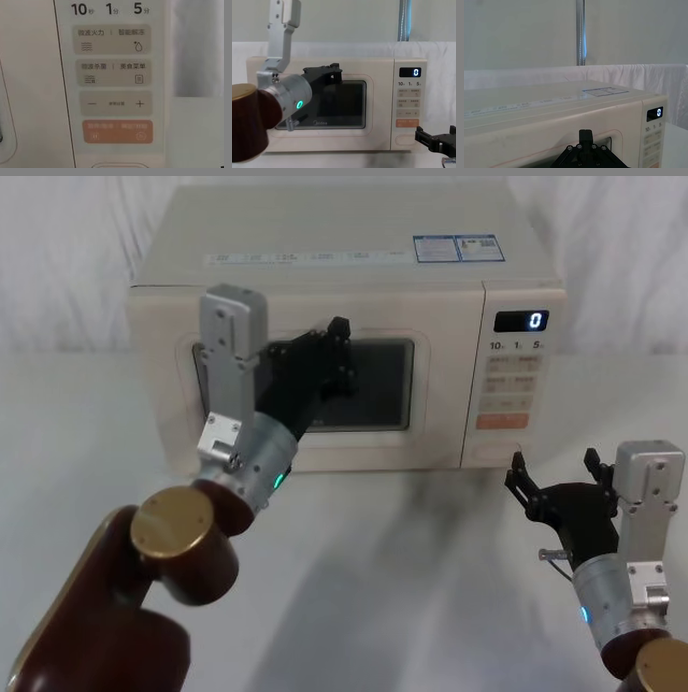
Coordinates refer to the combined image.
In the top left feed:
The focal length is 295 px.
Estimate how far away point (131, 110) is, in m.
0.238
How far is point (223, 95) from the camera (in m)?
0.596
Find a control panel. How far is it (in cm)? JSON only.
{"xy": [110, 47], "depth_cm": 21.9}
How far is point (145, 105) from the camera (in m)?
0.236
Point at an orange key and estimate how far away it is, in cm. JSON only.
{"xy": [118, 132], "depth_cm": 24.6}
